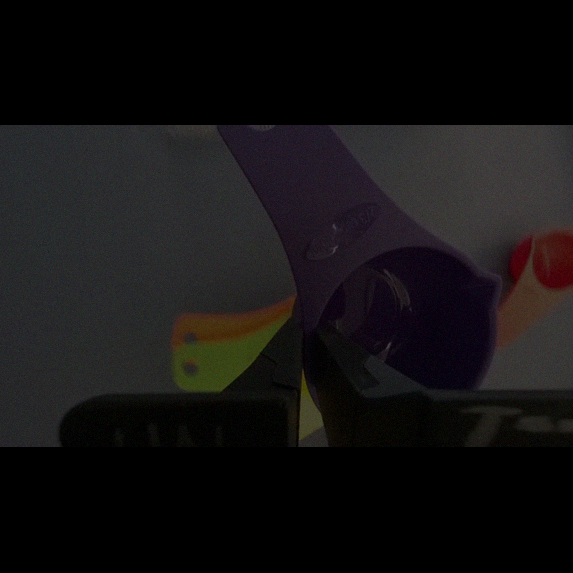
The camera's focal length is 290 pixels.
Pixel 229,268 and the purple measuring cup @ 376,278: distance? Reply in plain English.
14.3 centimetres or so.
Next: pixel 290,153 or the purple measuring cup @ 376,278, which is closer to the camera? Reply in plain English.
Pixel 290,153 is the nearer one.
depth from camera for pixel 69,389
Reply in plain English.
Estimated at 21.8 centimetres.
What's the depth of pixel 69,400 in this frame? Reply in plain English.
I'd estimate 21.8 centimetres.
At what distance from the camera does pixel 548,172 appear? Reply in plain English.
31.6 centimetres or so.
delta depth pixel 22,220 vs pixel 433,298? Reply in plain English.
by 8.9 centimetres
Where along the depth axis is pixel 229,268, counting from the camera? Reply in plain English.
Pixel 229,268 sits about 24.4 centimetres away.
